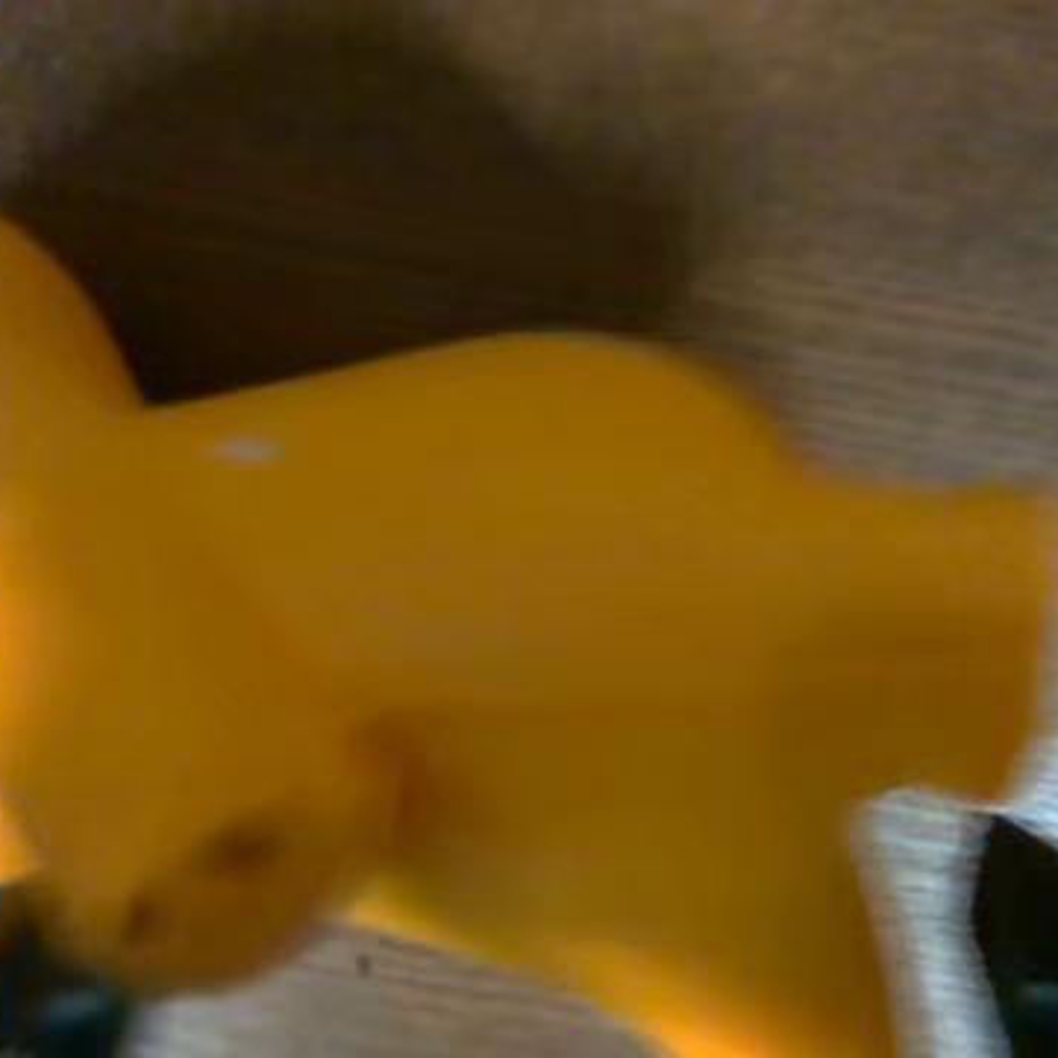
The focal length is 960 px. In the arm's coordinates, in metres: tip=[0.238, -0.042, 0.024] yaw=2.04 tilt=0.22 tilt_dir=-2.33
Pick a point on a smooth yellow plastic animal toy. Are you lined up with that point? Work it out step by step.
Smooth yellow plastic animal toy: pixel (451, 677)
Going straight down, the gripper lands at: (560, 868)
Gap right in the image ≈ -0.007 m
Gap up in the image ≈ 0.025 m
Image right, in the arm's axes = (cos(yaw), sin(yaw)) = (cos(2.04), sin(2.04)) = (-0.452, 0.892)
Image up, in the arm's axes = (-sin(yaw), cos(yaw)) = (-0.892, -0.452)
Move = gap right × image right + gap up × image up = -0.007 × (-0.452, 0.892) + 0.025 × (-0.892, -0.452) = (-0.019, -0.018) m
Goal = tip + move = (0.238, -0.042) + (-0.019, -0.018) = (0.219, -0.060) m
Length of the move = √((-0.019)² + (-0.018)²) = 0.026 m
Lined up (within 0.02 m)? 0.026 ≥ 0.02, so no
